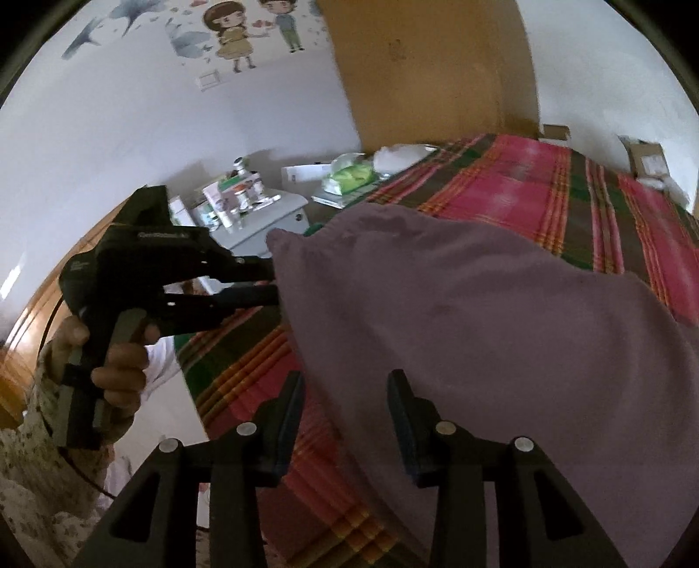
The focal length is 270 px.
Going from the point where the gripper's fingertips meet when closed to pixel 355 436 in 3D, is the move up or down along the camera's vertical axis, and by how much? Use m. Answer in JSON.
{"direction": "down", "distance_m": 0.023}

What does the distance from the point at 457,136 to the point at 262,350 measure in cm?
105.0

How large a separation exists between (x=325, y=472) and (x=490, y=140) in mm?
621

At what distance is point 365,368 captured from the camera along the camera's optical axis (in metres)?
0.135

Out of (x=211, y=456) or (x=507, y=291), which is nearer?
(x=211, y=456)

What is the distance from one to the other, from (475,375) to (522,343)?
1.40 inches

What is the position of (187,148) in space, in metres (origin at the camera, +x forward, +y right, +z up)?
(0.822, -0.659, 0.652)

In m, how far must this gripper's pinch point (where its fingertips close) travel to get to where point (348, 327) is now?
0.035

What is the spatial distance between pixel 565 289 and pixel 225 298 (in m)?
0.256

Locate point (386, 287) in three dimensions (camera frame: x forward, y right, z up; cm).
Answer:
(17.0, 2.5, 1.2)

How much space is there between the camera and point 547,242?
19.7 centimetres

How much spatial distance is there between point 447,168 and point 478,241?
0.264 m

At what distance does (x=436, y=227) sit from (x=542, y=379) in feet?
0.434

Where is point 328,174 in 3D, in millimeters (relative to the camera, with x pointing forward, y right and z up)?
(705, -53, 379)

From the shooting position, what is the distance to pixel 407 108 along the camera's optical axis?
890mm

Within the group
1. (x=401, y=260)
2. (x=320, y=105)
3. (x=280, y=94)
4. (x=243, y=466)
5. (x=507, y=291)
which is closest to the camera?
(x=243, y=466)

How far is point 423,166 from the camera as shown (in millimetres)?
385

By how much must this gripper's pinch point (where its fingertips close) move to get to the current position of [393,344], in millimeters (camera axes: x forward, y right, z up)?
(14, 24, 16)

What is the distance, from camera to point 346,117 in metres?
1.156

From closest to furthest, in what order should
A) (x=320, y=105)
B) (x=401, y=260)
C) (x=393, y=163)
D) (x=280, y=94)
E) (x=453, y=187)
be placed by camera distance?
(x=401, y=260), (x=453, y=187), (x=393, y=163), (x=280, y=94), (x=320, y=105)

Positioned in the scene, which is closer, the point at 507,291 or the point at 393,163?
the point at 507,291

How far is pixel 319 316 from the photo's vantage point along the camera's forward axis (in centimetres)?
15.8

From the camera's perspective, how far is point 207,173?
937mm

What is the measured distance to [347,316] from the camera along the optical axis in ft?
0.522

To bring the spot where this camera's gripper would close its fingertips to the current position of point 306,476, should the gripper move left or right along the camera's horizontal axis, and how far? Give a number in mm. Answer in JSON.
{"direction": "left", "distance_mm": 23}

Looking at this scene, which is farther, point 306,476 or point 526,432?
point 306,476

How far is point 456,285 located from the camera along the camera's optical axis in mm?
160
